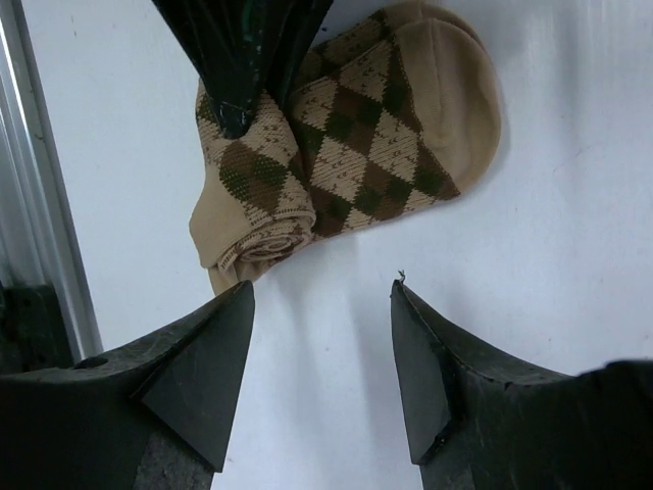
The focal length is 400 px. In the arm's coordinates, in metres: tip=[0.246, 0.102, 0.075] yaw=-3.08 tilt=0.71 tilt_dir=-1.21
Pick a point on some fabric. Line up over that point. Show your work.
Fabric: pixel (391, 130)
Where the gripper would land: (358, 253)
Offset right in the picture ≈ 0.018 m
Offset up in the picture ≈ 0.062 m
Picture right, in the arm's axes = (cos(yaw), sin(yaw)) = (cos(-3.08), sin(-3.08)) = (-0.998, -0.062)
Picture up, in the arm's axes = (-sin(yaw), cos(yaw)) = (0.062, -0.998)
Move = offset right × picture right + offset up × picture up = 0.018 × (-0.998, -0.062) + 0.062 × (0.062, -0.998) = (-0.014, -0.063) m
New position = tip + move = (0.246, 0.102) + (-0.014, -0.063) = (0.232, 0.039) m
Length of the move = √((-0.014)² + (-0.063)²) = 0.065 m
Lined up before the move (within 0.02 m)? 0.065 ≥ 0.02, so no
